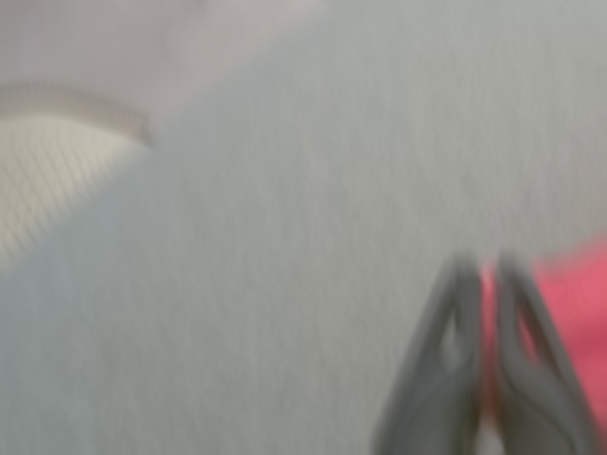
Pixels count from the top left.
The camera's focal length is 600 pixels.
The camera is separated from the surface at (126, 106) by 0.88 meters.
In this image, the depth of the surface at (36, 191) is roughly 0.68 meters.
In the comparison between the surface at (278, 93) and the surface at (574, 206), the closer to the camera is the surface at (574, 206).
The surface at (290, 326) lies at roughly 0.18 meters from the camera.
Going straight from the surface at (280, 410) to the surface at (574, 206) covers 0.11 meters.
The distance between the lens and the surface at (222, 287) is 0.20 meters.
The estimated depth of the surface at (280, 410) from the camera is 0.17 meters.
